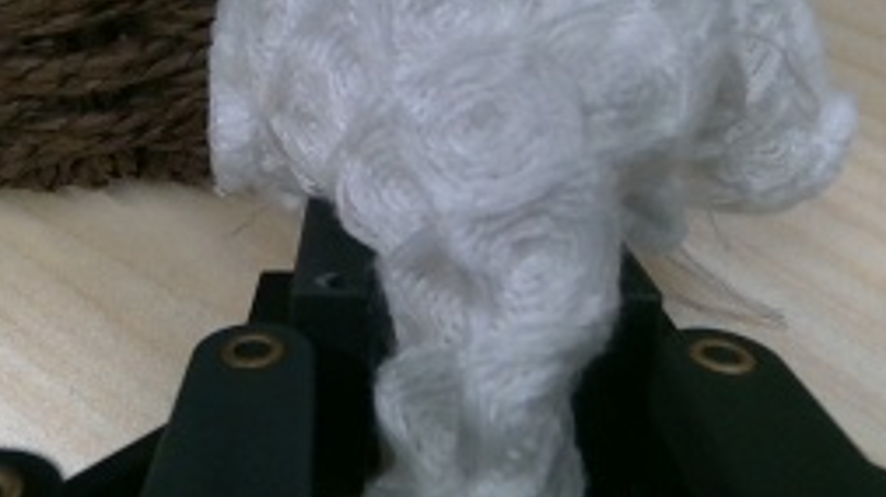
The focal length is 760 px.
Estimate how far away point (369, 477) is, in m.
0.08
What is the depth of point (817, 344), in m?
0.12
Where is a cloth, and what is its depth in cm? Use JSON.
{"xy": [520, 50], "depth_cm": 6.5}
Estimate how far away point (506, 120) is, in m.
0.06
